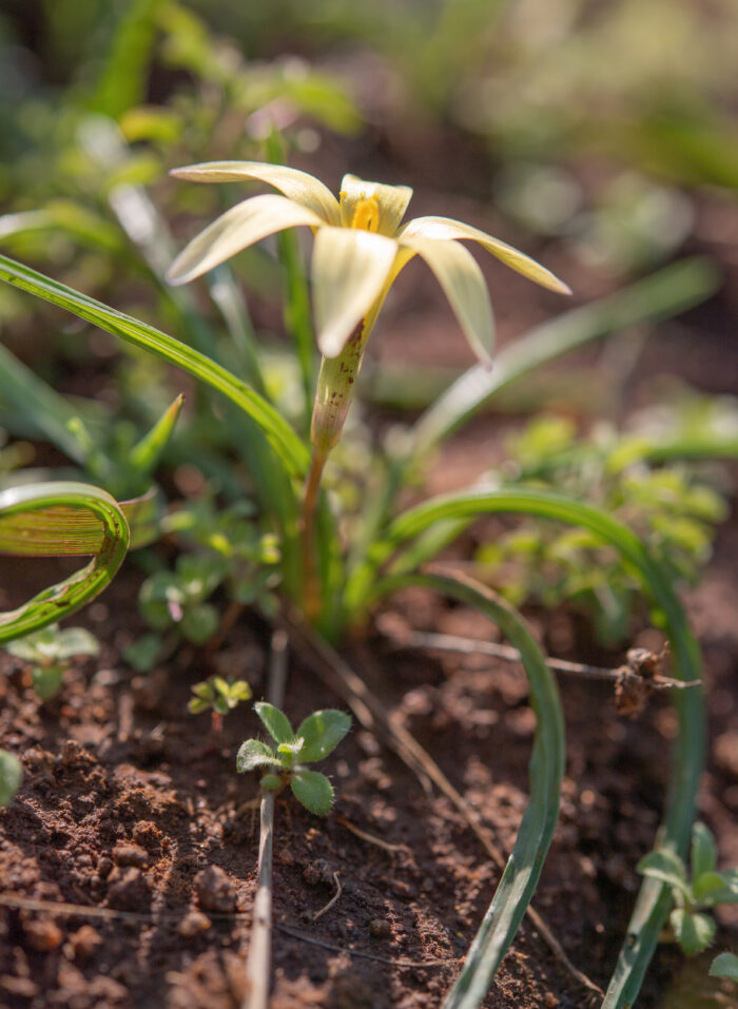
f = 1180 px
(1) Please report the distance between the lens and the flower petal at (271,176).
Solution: 120 millimetres
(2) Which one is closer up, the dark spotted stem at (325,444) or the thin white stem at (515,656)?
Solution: the dark spotted stem
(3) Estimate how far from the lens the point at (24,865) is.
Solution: 122 millimetres
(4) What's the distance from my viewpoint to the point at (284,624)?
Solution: 162 millimetres
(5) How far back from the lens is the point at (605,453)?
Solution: 163 millimetres
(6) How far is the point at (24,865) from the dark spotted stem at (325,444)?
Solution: 54 millimetres
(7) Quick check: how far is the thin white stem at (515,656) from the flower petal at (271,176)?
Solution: 71 millimetres
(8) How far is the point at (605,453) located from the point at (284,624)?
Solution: 50 millimetres
